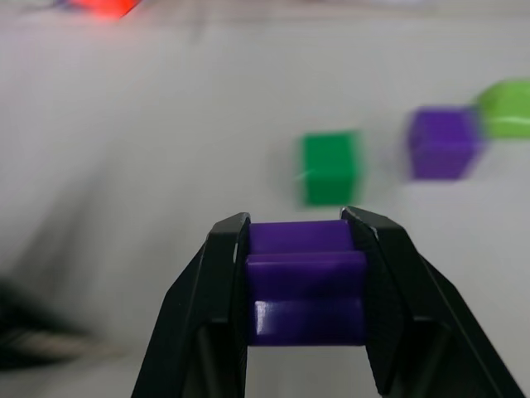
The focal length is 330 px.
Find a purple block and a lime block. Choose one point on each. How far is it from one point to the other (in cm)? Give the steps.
Purple block: at (306, 287), depth ≈ 7.2 cm
Lime block: at (505, 107), depth ≈ 17.9 cm
Offset in the image plane ≈ 14.4 cm
Depth offset = 17.9 − 7.2 = 10.7 cm
Total distance = √(offset in the image plane² + depth offset²) = √(14.4² + 10.7²) = 17.9 cm
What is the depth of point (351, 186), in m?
0.162
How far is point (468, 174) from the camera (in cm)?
17.6
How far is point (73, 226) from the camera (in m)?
0.192
